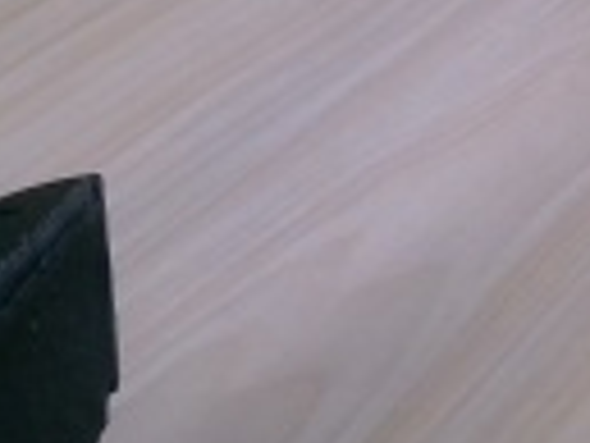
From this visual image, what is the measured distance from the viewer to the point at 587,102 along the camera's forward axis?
0.902ft

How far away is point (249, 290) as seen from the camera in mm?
253

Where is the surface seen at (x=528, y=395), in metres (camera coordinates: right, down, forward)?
(0.058, 0.043, 0.241)

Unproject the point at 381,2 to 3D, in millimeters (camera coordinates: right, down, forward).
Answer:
(26, -65, 289)

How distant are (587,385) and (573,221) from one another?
45mm

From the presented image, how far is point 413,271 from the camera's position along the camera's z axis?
25.4cm

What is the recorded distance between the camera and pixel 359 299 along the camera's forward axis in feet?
0.824

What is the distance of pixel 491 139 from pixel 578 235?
1.41 inches

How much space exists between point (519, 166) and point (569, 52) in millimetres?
42

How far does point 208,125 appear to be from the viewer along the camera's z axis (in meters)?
0.272

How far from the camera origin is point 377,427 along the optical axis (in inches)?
9.41

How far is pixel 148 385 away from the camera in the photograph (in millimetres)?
243

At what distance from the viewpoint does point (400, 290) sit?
9.93 inches

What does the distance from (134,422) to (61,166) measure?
71mm

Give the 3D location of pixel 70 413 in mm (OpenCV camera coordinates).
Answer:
(-19, 17, 92)

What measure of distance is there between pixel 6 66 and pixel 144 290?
0.077 m

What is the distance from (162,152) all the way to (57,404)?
18.3cm

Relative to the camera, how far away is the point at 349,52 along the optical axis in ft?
0.923
